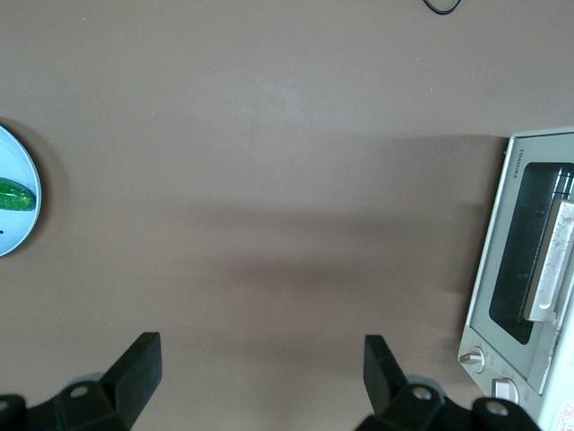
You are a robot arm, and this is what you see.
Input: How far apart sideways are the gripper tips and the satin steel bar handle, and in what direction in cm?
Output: Right 28.5 cm.
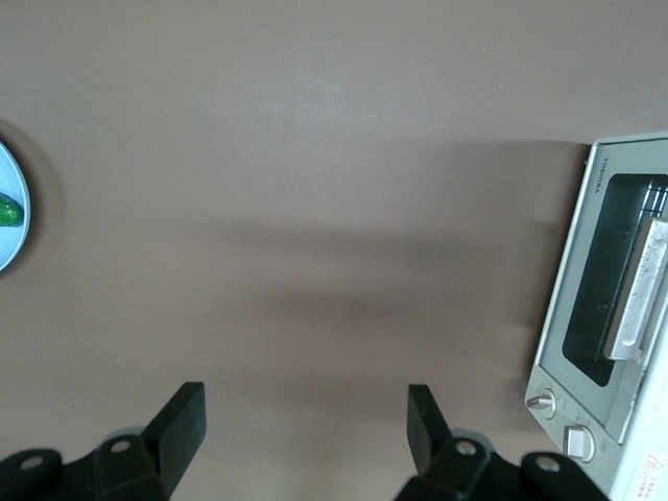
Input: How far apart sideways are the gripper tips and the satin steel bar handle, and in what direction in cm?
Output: Right 28.3 cm.
